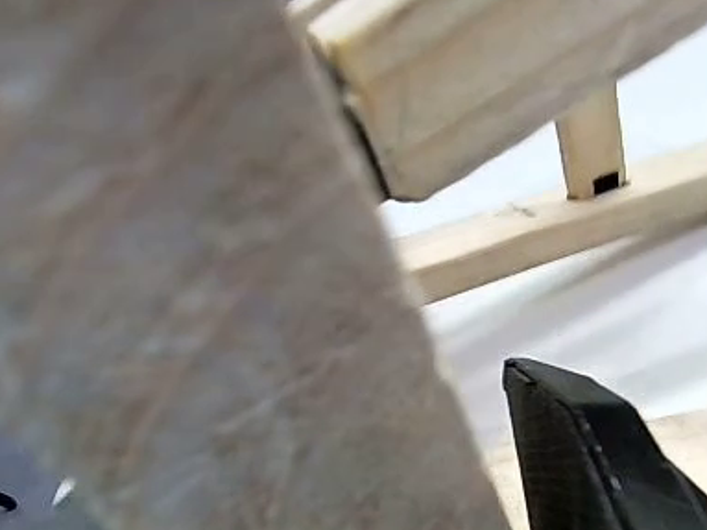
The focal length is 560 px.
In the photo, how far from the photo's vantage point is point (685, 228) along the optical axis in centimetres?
24.4

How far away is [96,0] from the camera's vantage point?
0.146 ft

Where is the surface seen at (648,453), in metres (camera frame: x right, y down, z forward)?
(0.033, 0.021, 0.060)

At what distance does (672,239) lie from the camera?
24.2 centimetres

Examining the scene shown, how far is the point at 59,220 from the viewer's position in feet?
0.156

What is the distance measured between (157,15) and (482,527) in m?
0.054

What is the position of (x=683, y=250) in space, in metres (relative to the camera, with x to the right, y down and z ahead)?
(0.137, -0.006, 0.233)

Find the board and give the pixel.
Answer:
[167, 244]

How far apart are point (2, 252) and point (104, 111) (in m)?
0.015

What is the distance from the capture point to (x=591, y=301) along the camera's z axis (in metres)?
0.226

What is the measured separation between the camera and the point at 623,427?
0.063 metres

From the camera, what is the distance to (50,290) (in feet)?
0.160

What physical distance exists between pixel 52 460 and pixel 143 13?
40 millimetres

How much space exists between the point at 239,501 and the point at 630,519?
3.9 centimetres

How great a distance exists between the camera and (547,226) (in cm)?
25.5
